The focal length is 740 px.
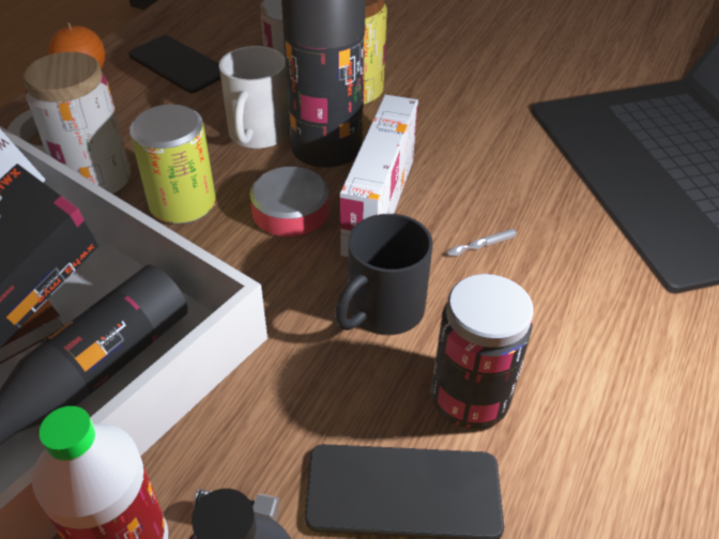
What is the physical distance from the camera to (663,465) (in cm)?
60.9

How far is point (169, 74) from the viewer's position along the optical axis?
0.996 meters

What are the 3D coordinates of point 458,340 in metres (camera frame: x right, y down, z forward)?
(0.074, 0.053, 0.557)

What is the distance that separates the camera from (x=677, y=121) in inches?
36.27

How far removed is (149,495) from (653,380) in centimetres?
44.2

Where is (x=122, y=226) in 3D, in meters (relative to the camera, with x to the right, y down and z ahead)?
(-0.236, -0.043, 0.726)

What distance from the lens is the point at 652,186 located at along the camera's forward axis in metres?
0.835

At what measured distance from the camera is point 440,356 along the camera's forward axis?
1.942 feet

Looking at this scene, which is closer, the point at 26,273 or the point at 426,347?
the point at 26,273

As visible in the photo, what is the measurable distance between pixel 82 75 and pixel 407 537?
1.773 ft

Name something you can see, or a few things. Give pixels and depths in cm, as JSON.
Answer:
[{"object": "phone", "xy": [177, 63], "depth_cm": 101.5}, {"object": "box", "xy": [379, 166], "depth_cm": 73.6}, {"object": "jar", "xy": [77, 118], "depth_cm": 74.4}]

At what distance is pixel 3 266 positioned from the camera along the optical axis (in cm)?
58.9

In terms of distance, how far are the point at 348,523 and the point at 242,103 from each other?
0.480m

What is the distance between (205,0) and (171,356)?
76.8 cm

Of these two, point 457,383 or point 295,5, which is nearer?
point 457,383

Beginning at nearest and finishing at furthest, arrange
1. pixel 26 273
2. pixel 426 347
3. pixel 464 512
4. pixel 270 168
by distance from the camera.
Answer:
pixel 464 512, pixel 26 273, pixel 426 347, pixel 270 168

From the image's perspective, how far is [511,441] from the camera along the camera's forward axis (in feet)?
2.040

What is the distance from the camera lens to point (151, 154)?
72.9cm
